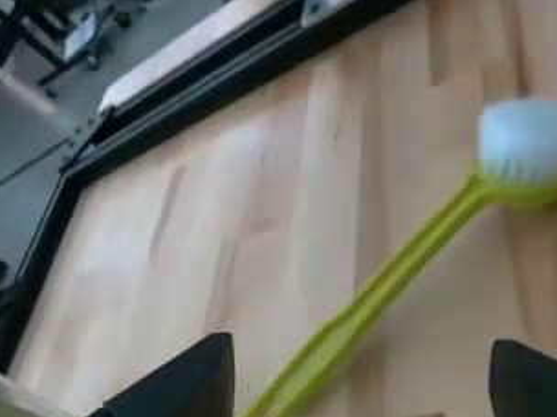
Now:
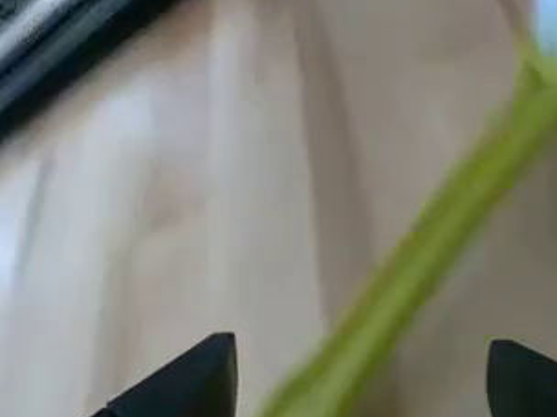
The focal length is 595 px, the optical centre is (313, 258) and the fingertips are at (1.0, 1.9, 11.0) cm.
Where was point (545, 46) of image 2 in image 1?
[482, 164]
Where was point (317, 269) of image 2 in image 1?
[353, 265]
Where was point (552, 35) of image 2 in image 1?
[485, 160]
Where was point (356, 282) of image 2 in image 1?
[373, 274]
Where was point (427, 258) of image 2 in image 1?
[408, 266]
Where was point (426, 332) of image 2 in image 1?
[403, 304]
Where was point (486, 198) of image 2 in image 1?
[439, 239]
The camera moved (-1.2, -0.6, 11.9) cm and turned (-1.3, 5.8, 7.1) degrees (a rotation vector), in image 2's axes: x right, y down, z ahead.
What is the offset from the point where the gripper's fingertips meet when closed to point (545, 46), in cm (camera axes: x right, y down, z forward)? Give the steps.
Match in image 1: (482, 164)
Lens distortion: small
Without the rotation = (482, 164) rotated by (1.3, -5.8, -7.1) degrees = (406, 136)
Shift in x = 406 - 545 = -139 px
Pixels from centre = 406 - 313 = 93 px
Depth = (focal length * move right - pixels from centre * move ahead) / shift = (595 * (-1.2) - 93 * 11.9) / (-139) = (-714 - 1106.7) / (-139) = -1820.7 / (-139) = 13.1 cm
Right of the camera = (x - centre x) * depth / focal length = (545 - 313) * 13.1 / 595 = 5.1 cm
Down from the camera = (y - centre y) * depth / focal length = (46 - 258) * 13.1 / 595 = -4.7 cm
From the fingertips = (right, down, depth) - fingertips = (5.1, -4.7, 13.1) - (1.0, 1.9, 11.0) = (4.1, -6.6, 2.1) cm
Between the fingers? no
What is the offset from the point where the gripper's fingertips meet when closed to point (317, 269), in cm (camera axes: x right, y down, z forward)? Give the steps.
Match in image 1: (353, 265)
Lens distortion: small, but the point shifts too little to triangulate reliably
Estimated depth: about 17.8 cm
Right of the camera = (x - centre x) * depth / focal length = (317 - 313) * 17.8 / 595 = 0.1 cm
Down from the camera = (y - centre y) * depth / focal length = (269 - 258) * 17.8 / 595 = 0.3 cm
From the fingertips = (right, down, depth) - fingertips = (0.1, 0.3, 17.8) - (1.0, 1.9, 11.0) = (-0.9, -1.6, 6.8) cm
Between the fingers? no
